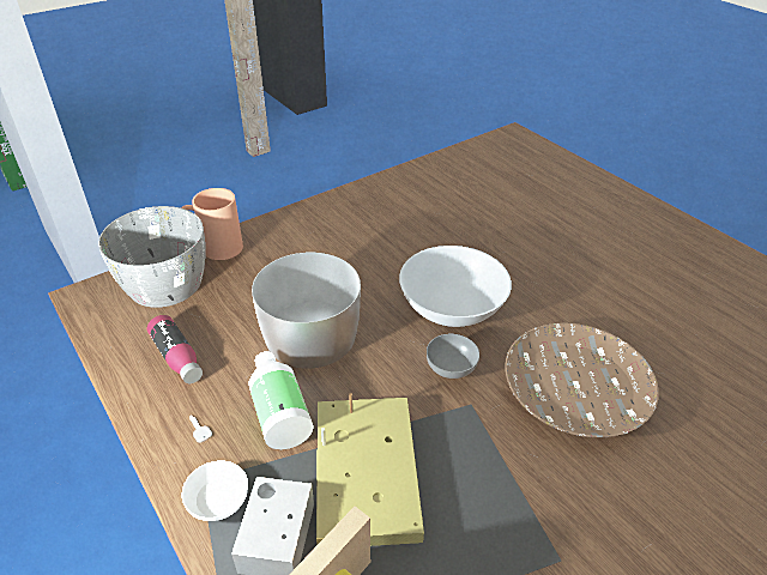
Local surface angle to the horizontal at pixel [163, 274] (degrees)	85
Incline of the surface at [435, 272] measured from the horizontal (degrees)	50
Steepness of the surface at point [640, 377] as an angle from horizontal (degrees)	30
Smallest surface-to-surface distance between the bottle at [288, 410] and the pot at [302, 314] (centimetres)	1.3
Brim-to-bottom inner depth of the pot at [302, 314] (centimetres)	10.1
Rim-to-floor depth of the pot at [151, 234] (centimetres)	10.2
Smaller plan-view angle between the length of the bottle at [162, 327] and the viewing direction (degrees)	36
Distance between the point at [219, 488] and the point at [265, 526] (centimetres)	11.4
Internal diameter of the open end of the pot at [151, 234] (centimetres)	16.6
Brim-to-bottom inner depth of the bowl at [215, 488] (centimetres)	2.1
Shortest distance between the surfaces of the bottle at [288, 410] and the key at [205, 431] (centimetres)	7.0
